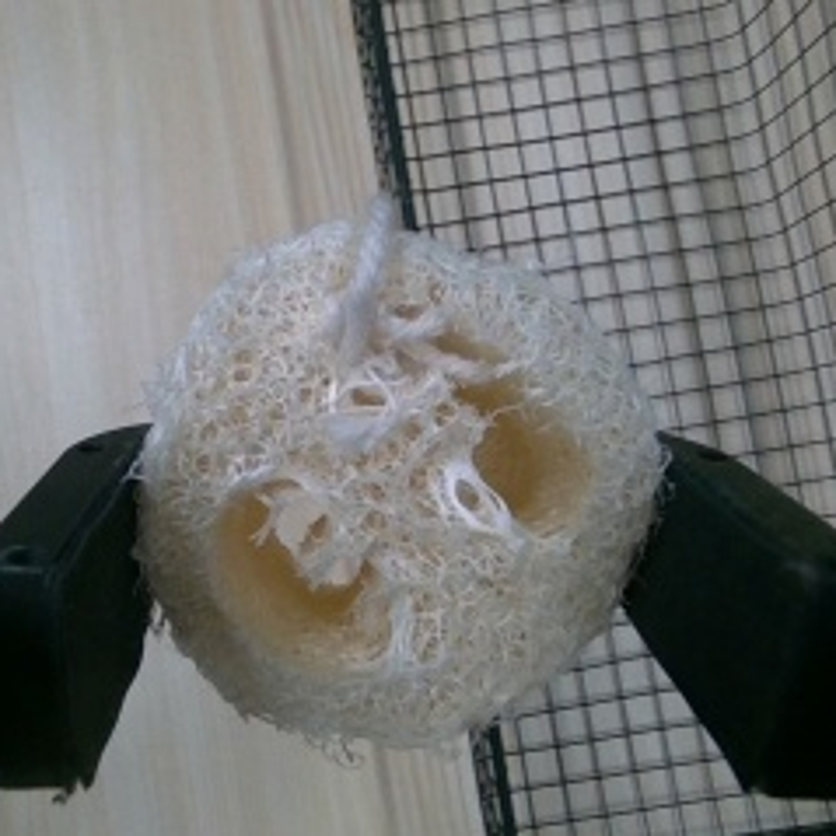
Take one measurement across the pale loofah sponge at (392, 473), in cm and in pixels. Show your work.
Physical size ~ 5.5 cm
Endpoints: (286, 726), (481, 261)
Apparent size = sqrt((481 - 286)**2 + (726 - 261)**2) = 504 px
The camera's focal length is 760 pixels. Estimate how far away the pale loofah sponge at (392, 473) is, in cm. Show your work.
Depth = focal length * physical size / apparent size = 760 * 5.5 / 504 = 8.3 cm
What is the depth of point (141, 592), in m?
0.09
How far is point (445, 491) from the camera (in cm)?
7.8
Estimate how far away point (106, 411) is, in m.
0.29
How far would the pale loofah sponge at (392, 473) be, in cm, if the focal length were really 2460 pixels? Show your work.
Depth = focal length * physical size / apparent size = 2460 * 5.5 / 504 = 26.8 cm
